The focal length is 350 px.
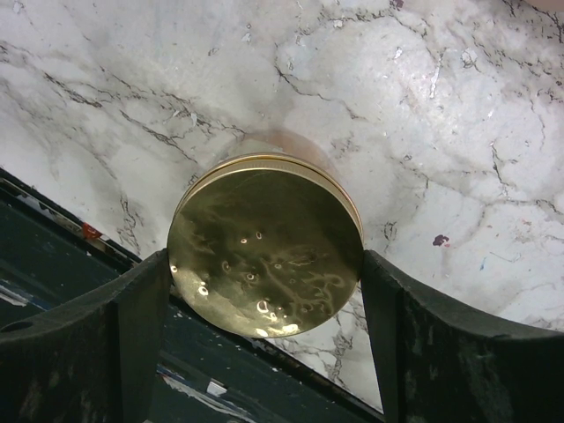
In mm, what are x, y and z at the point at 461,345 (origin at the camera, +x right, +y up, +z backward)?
(32, -24, -61)

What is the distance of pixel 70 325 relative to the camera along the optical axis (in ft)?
0.237

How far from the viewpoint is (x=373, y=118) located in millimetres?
184

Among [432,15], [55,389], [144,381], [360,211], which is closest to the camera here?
[55,389]

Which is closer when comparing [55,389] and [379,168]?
[55,389]

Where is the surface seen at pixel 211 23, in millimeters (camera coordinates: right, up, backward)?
(-35, 92, -165)

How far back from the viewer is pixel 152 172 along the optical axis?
0.200 meters

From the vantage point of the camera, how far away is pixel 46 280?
238mm

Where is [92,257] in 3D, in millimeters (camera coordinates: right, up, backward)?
(-129, -29, -230)

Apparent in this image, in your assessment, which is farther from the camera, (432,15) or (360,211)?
(360,211)

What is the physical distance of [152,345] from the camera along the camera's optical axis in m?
0.111

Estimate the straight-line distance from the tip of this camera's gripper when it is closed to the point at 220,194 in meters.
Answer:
0.037

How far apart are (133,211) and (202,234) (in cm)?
9.5

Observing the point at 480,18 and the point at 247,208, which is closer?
the point at 247,208

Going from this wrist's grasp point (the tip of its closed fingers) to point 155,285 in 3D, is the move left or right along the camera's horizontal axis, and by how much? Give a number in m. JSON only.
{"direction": "left", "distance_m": 0.038}

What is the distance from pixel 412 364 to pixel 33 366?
3.17 inches

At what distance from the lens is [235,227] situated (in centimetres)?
13.8

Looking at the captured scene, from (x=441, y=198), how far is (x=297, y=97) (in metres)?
0.103

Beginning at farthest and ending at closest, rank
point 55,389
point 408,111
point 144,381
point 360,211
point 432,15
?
1. point 360,211
2. point 408,111
3. point 432,15
4. point 144,381
5. point 55,389

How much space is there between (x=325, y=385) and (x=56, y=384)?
10.09 inches

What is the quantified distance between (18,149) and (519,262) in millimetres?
315

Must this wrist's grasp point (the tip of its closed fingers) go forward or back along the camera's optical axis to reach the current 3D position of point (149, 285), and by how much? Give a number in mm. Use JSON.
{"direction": "back", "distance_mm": 38}

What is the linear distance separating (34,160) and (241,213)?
0.479 ft

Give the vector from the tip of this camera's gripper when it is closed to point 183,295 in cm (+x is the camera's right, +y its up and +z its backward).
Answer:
(-3.8, -1.6, 0.0)

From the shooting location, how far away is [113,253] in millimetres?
231

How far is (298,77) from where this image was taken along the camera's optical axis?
0.577 ft

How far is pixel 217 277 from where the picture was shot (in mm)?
146
